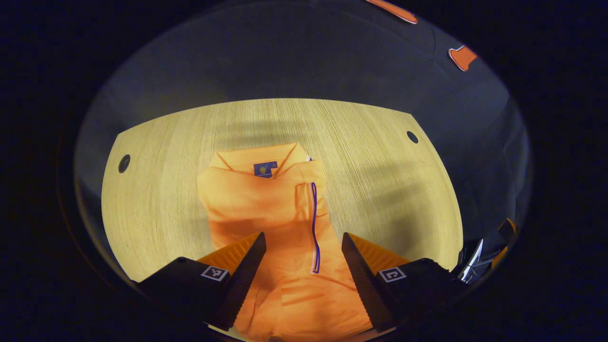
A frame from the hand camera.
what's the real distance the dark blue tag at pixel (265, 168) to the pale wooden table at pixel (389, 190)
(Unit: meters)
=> 0.269 m
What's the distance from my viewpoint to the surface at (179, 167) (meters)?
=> 0.234 m
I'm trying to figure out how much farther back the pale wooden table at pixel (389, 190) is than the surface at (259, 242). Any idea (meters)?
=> 0.166 m
